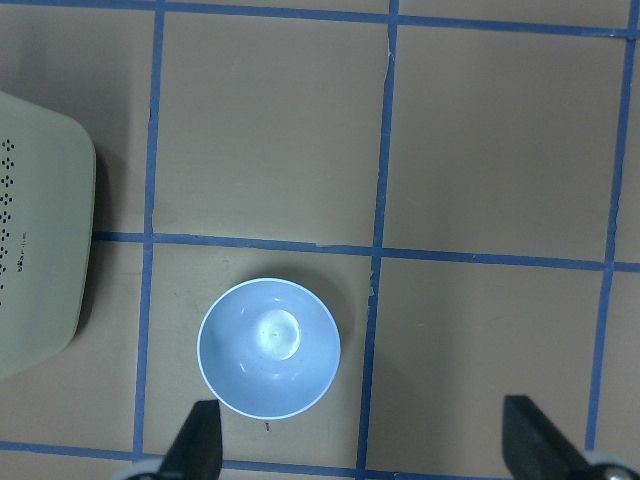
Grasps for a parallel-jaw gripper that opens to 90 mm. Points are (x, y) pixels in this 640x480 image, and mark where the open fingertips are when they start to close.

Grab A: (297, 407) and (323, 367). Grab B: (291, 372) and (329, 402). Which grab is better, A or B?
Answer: B

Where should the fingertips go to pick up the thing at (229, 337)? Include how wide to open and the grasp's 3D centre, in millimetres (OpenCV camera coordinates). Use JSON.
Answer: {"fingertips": [[268, 428], [280, 369]], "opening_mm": 64, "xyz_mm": [-52, 166, 478]}

